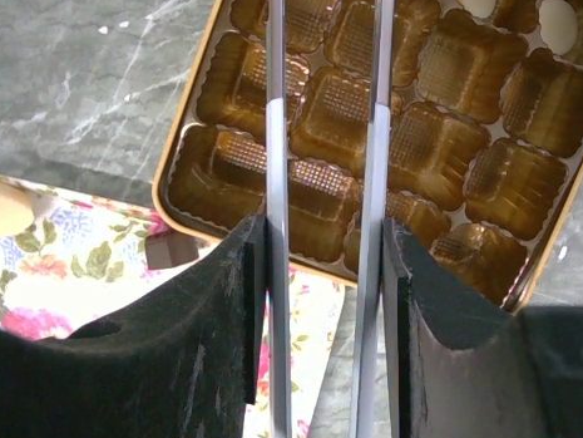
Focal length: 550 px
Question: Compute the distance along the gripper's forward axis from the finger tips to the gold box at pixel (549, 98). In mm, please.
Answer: About 106 mm, forward only.

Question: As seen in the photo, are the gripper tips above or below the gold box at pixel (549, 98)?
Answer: In the photo, the gripper tips are below the gold box at pixel (549, 98).

